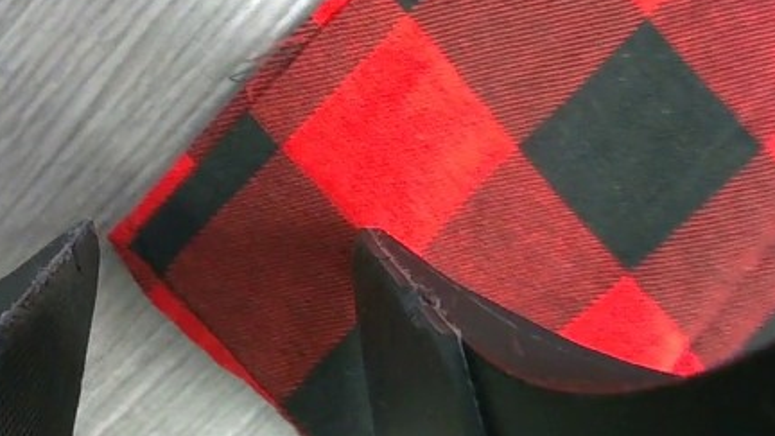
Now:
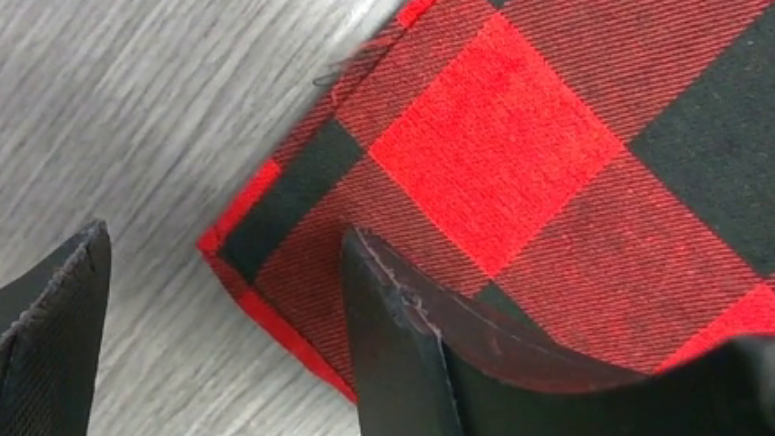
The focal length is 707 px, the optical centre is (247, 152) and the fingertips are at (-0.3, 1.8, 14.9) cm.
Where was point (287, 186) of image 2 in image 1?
[202, 181]
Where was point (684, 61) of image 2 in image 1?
[570, 69]
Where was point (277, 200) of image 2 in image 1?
[191, 194]
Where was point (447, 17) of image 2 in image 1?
[360, 17]
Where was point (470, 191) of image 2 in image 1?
[380, 187]
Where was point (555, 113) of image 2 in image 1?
[457, 114]
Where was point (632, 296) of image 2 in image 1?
[517, 289]
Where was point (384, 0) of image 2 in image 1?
out of view
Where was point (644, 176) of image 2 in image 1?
[533, 176]
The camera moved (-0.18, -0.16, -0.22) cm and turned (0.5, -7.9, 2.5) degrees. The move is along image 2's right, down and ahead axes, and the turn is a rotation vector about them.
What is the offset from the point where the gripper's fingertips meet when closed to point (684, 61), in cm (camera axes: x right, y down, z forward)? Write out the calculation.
Match in image 1: (570, 69)
Lens distortion: small
Corrected for the turn = (570, 69) rotated by (-0.5, 7.9, -2.5) degrees = (692, 52)
Parallax in y = 52 - 61 = -9 px, too small to triangulate
Depth ≈ 14.1 cm
Right of the camera = (x - centre x) × depth / focal length = (684 - 247) × 14.1 / 707 = 8.7 cm
Down from the camera = (y - centre y) × depth / focal length = (61 - 152) × 14.1 / 707 = -1.8 cm
Offset = (right, down, depth) - fingertips = (8.7, -1.8, 14.1) - (-0.3, 1.8, 14.9) = (9.0, -3.6, -0.8) cm
Between the fingers? no
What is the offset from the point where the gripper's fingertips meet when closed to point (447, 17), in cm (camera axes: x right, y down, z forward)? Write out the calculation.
Match in image 1: (360, 17)
Lens distortion: too large to triangulate
Depth ≈ 14.4 cm
Right of the camera = (x - centre x) × depth / focal length = (447 - 247) × 14.4 / 707 = 4.1 cm
Down from the camera = (y - centre y) × depth / focal length = (17 - 152) × 14.4 / 707 = -2.7 cm
Offset = (right, down, depth) - fingertips = (4.1, -2.7, 14.4) - (-0.3, 1.8, 14.9) = (4.4, -4.5, -0.5) cm
Between the fingers? no
